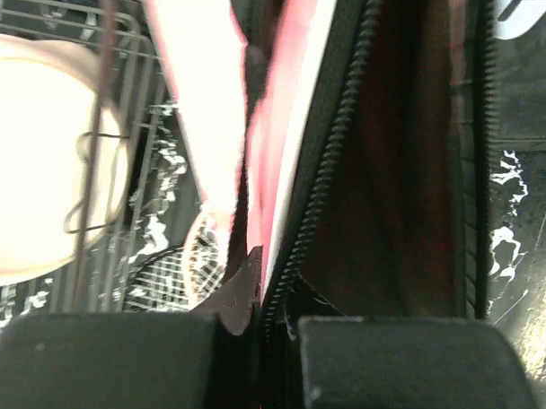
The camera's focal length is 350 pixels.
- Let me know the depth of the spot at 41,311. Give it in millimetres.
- About 394 millimetres.
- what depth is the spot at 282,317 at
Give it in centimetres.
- About 7.7 centimetres.
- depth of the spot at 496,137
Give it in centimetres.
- About 26.4 centimetres.
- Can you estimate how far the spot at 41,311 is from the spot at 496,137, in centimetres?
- About 48.4 centimetres.
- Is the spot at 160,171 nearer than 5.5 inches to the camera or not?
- No.
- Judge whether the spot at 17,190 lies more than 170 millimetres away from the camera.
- Yes.
